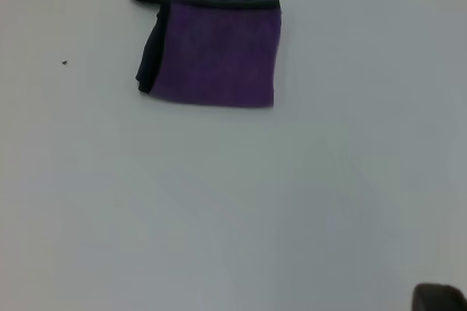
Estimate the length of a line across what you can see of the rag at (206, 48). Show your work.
Real span ≈ 11.2 cm
Edge pixels: (145, 44), (276, 54)
Span in the image = √((276 − 145)² + (54 − 44)²) = 131 px
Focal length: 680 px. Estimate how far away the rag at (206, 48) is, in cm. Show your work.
Distance from the camera = focal length × real span ÷ span in the image = 680 × 11.2 ÷ 131 = 58.1 cm
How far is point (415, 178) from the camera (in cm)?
52.8
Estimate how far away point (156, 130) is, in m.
0.55
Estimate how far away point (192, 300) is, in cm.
47.6
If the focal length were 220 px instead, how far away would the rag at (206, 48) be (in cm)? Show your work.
Distance from the camera = focal length × real span ÷ span in the image = 220 × 11.2 ÷ 131 = 18.8 cm
